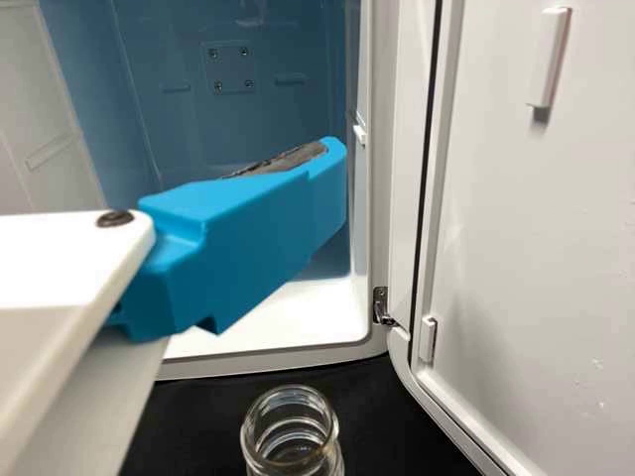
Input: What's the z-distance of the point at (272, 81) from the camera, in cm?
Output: 43.0 cm.
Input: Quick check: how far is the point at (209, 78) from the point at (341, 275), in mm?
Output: 232 mm.
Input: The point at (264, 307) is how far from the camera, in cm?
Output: 38.7 cm.
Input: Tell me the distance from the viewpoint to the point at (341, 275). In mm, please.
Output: 414 mm.
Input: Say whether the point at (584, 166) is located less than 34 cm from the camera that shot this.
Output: Yes.
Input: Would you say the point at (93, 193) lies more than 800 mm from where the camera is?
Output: No.
